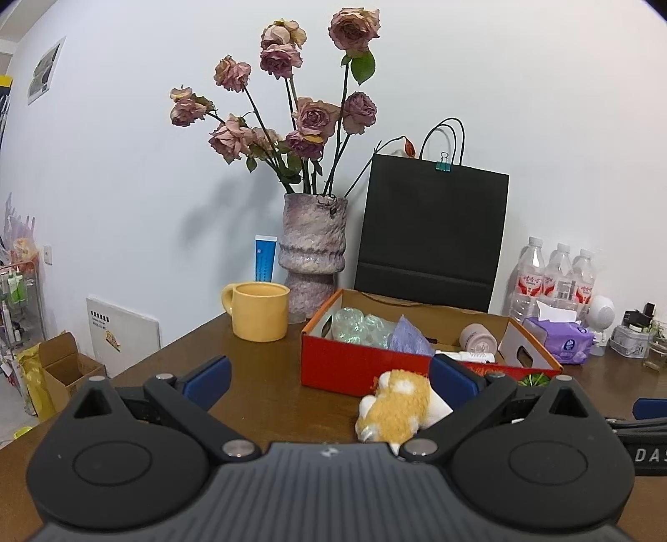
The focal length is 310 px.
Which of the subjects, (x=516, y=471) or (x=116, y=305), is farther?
(x=116, y=305)

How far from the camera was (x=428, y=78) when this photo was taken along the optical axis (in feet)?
1.838

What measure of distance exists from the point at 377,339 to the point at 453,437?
14.82 inches

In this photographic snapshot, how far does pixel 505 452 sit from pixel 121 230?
3.541 feet

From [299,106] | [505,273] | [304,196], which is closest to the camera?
[299,106]

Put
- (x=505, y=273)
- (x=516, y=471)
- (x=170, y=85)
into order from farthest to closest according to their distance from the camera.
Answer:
1. (x=170, y=85)
2. (x=505, y=273)
3. (x=516, y=471)

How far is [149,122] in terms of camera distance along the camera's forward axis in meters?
0.744

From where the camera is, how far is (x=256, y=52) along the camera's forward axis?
638 mm

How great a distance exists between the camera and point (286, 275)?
0.664 meters

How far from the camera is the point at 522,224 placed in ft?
1.912

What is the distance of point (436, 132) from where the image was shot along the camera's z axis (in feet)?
1.925

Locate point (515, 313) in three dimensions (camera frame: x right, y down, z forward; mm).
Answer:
(394, 70, 578)

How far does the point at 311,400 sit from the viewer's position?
0.344 m

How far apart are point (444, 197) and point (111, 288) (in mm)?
1054

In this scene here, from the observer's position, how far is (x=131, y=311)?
2.910 feet

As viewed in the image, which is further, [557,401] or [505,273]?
[505,273]

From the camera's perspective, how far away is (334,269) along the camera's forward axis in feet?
1.950

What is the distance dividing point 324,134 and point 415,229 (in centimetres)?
22.5

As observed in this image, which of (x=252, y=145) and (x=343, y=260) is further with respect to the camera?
(x=343, y=260)

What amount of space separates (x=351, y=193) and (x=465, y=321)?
35.5 cm

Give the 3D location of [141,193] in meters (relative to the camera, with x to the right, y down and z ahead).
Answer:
(-0.573, -0.266, 0.793)

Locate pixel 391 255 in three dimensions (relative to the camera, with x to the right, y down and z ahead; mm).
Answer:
(109, -46, 547)

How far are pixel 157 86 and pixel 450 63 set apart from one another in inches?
32.82
